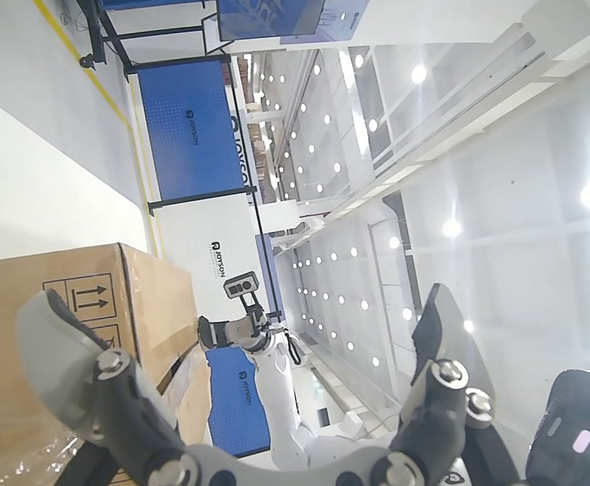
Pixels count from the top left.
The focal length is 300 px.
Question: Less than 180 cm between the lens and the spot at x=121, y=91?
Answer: Nope.

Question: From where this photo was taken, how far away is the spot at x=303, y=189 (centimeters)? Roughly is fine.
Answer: 667 cm.

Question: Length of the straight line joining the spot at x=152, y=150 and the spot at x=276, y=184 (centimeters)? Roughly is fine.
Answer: 329 cm.

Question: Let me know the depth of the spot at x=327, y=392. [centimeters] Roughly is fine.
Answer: 632 cm.

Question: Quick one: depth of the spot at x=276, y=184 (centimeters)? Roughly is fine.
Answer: 636 cm.

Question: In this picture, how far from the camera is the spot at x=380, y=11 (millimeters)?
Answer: 3190 mm.

